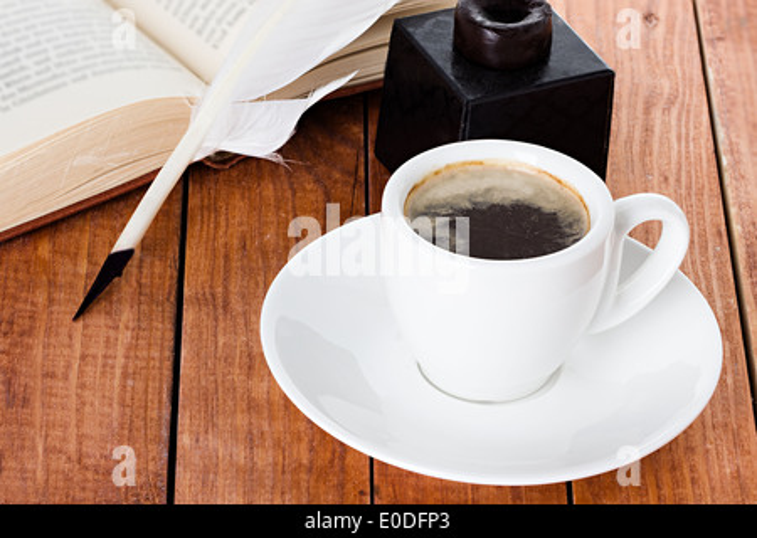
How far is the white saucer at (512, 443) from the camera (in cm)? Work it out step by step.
Endpoints: (260, 313), (712, 397)
Physical size ≈ 13.4 cm
Size in pixels = √((712 - 260)² + (397 - 313)²) = 460 px
Focal length ≈ 2370 px
Depth = focal length × physical size / size in pixels = 2370 × 13.4 / 460 = 69.0 cm
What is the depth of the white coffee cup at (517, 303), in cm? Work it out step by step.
Endpoints: (381, 253), (687, 253)
Physical size ≈ 8.8 cm
Size in pixels = 687 - 381 = 306 px
Depth = focal length × physical size / size in pixels = 2370 × 8.8 / 306 = 68.2 cm
